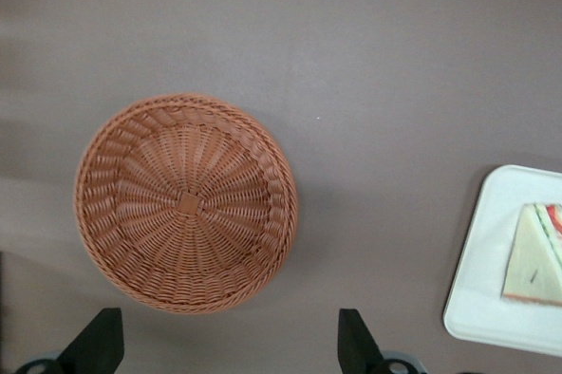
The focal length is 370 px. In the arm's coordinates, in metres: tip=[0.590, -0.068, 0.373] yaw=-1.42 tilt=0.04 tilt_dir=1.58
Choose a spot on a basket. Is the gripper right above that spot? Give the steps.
Basket: pixel (187, 201)
Going straight down, the gripper lands at: (260, 193)
Gap right in the image ≈ -0.103 m
Gap up in the image ≈ -0.011 m
Image right, in the arm's axes = (cos(yaw), sin(yaw)) = (cos(-1.42), sin(-1.42)) = (0.150, -0.989)
Image up, in the arm's axes = (-sin(yaw), cos(yaw)) = (0.989, 0.150)
Move = gap right · image right + gap up · image up = -0.103 · (0.150, -0.989) + (-0.011) · (0.989, 0.150) = (-0.026, 0.100) m
New position = tip + move = (0.590, -0.068) + (-0.026, 0.100) = (0.564, 0.032) m
Distance to move = √((-0.026)² + 0.100²) = 0.103 m
Lined up (within 0.02 m)? 0.103 ≥ 0.02, so no
